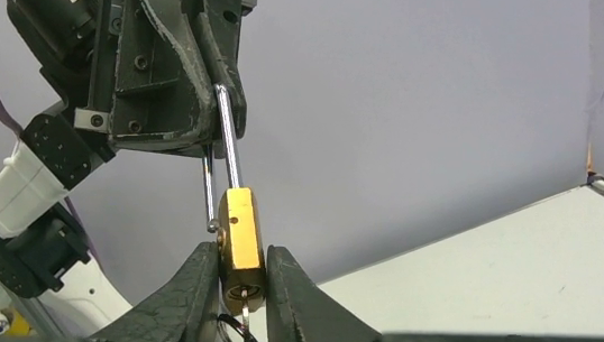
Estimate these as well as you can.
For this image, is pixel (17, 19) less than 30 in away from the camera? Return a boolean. true
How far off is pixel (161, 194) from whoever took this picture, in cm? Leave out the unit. 78.4
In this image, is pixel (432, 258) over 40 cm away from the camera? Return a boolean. true
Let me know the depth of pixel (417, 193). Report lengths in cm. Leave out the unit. 90.7
